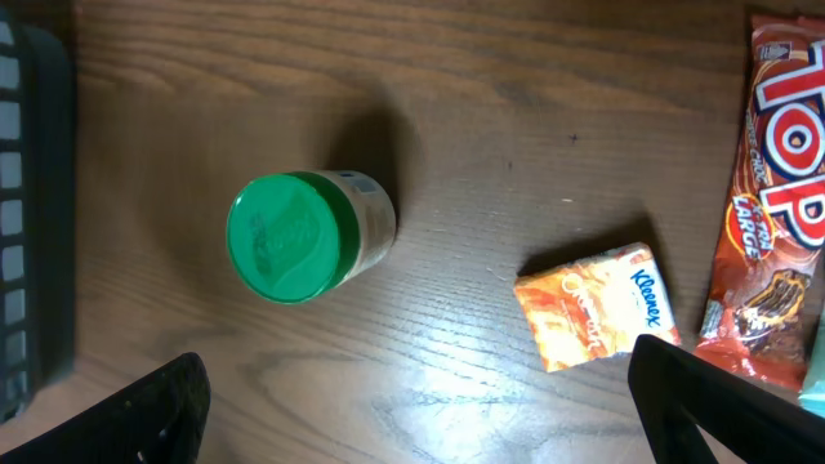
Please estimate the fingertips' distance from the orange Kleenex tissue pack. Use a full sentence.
Distance from the claw tips to the orange Kleenex tissue pack is estimated at 15.6 centimeters.
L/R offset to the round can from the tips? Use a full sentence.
To be in line with the round can, the fingertips should slide 4.7 centimeters left.
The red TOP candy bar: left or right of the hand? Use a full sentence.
Relative to the gripper, the red TOP candy bar is on the right.
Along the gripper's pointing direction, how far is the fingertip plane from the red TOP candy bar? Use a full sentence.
The forward distance from the fingertips along the tool axis to the red TOP candy bar is 10.3 centimeters.
